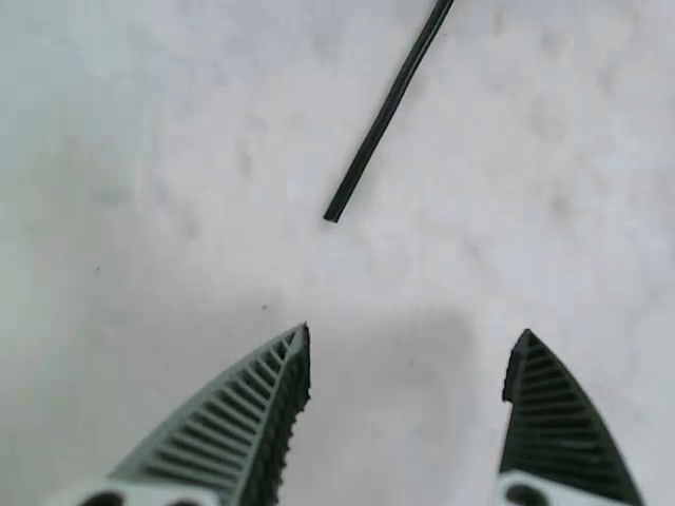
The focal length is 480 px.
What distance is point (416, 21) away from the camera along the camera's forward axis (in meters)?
0.17

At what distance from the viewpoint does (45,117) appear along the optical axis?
0.575 ft

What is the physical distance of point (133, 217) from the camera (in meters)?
0.16

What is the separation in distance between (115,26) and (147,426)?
144mm

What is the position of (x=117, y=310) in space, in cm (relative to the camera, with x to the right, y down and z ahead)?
(-7.3, 1.9, 15.9)

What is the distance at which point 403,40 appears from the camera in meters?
0.17

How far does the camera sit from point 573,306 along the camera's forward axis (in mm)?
143

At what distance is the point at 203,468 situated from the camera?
0.272ft

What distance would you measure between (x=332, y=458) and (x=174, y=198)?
0.10 m

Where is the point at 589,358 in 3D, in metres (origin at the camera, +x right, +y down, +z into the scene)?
(0.074, 0.031, 0.140)

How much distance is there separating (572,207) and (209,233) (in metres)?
0.12

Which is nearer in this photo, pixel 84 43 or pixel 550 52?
pixel 550 52

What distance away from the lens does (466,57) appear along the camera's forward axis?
16.1 cm

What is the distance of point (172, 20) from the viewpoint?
17.6cm

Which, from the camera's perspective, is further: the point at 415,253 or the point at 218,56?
the point at 218,56

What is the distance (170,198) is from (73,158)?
40 millimetres

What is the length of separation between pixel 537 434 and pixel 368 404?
0.06m

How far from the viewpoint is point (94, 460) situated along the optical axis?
15.2cm

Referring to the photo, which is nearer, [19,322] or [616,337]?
[616,337]

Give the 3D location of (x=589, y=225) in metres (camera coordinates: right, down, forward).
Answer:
(0.077, -0.009, 0.146)

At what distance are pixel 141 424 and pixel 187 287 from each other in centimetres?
4.5
